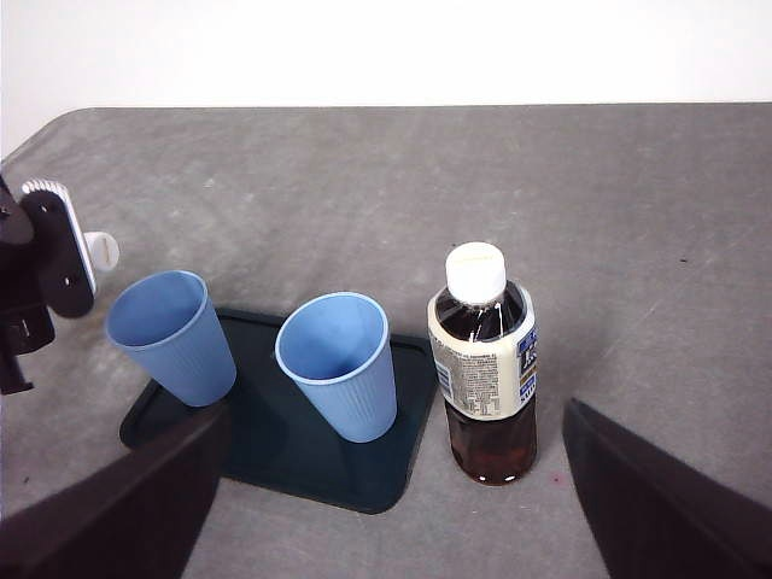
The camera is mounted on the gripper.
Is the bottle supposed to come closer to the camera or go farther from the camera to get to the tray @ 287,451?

farther

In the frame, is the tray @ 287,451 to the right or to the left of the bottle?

left

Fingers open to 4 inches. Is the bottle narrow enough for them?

yes

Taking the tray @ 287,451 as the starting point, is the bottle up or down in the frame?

up

